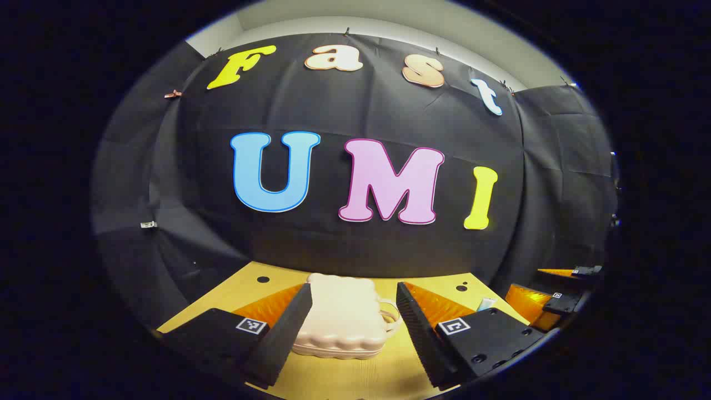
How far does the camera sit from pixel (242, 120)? Approximately 506 millimeters.
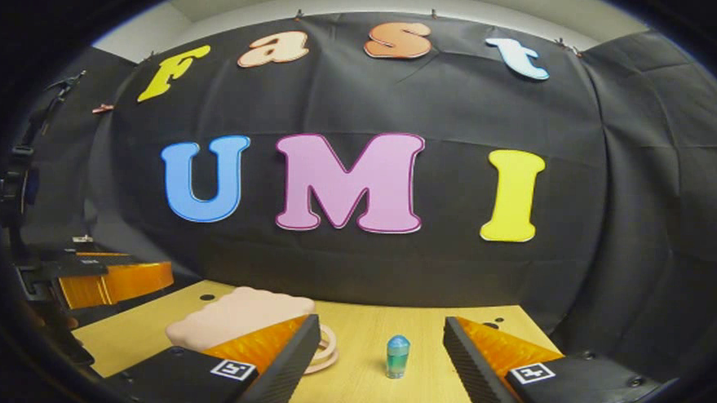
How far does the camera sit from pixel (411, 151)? Approximately 642 millimeters.
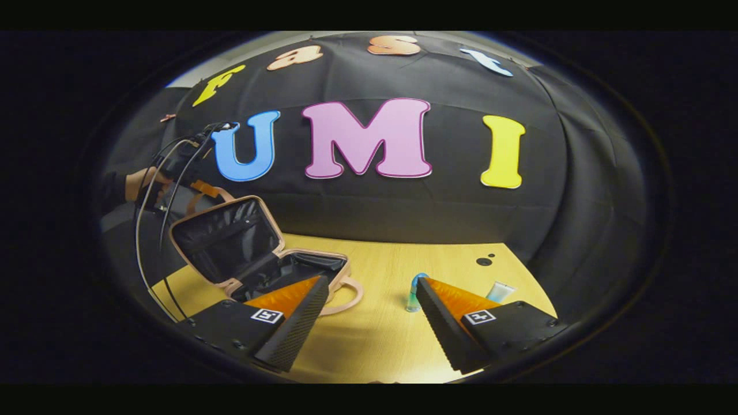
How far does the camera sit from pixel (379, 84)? Approximately 437 millimeters.
